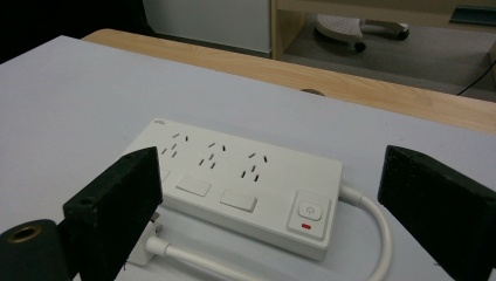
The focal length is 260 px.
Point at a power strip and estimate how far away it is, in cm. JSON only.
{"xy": [259, 187], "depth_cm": 22.1}
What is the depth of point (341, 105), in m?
0.325
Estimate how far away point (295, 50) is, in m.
1.683
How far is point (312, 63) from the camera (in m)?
1.554
